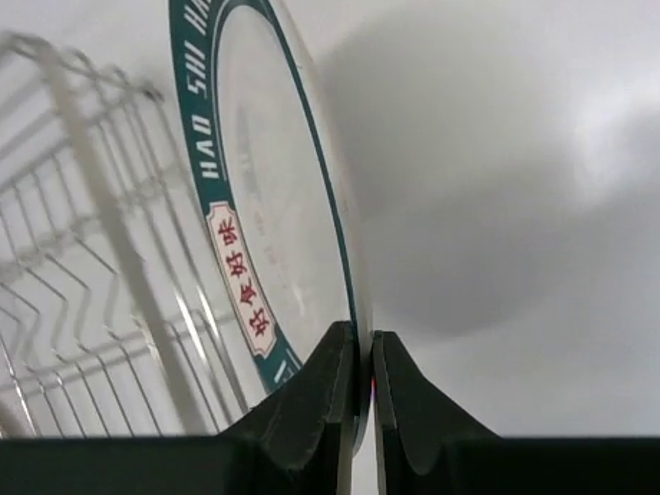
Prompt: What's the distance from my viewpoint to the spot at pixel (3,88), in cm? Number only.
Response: 49.4

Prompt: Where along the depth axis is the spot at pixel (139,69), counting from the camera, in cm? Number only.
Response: 41.2

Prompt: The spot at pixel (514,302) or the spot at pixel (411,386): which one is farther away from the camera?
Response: spot at pixel (514,302)

